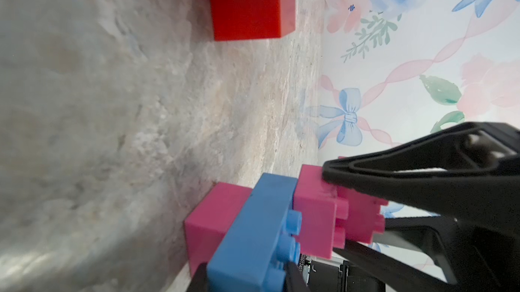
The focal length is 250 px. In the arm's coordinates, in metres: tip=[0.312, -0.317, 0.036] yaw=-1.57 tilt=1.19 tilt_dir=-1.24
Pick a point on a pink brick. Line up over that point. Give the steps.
Pink brick: pixel (211, 224)
Where the gripper would land: (197, 257)
Gap right in the image ~ 0.001 m
Gap up in the image ~ 0.015 m
Image right, in the arm's axes = (cos(yaw), sin(yaw)) = (cos(-1.57), sin(-1.57)) = (0.001, -1.000)
Image up, in the arm's axes = (-sin(yaw), cos(yaw)) = (1.000, 0.001)
Move = gap right * image right + gap up * image up = 0.001 * (0.001, -1.000) + 0.015 * (1.000, 0.001) = (0.015, -0.001) m
Target = tip + move = (0.312, -0.317) + (0.015, -0.001) = (0.327, -0.318) m
Length of the move = sqrt(0.015**2 + (-0.001)**2) = 0.015 m
Lined up before moving (within 0.02 m)? 0.015 < 0.02, so yes
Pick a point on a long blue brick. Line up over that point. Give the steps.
Long blue brick: pixel (253, 250)
Where the gripper would land: (197, 257)
Gap right in the image ~ -0.007 m, after correcting for the viewing angle (in raw pixels, the point is right of the landing spot)
Gap up in the image ~ 0.014 m
Image right, in the arm's axes = (cos(yaw), sin(yaw)) = (cos(-1.57), sin(-1.57)) = (0.001, -1.000)
Image up, in the arm's axes = (-sin(yaw), cos(yaw)) = (1.000, 0.001)
Move = gap right * image right + gap up * image up = -0.007 * (0.001, -1.000) + 0.014 * (1.000, 0.001) = (0.014, 0.007) m
Target = tip + move = (0.312, -0.317) + (0.014, 0.007) = (0.326, -0.310) m
Length of the move = sqrt(0.014**2 + 0.007**2) = 0.016 m
Lined up before moving (within 0.02 m)? 0.016 < 0.02, so yes
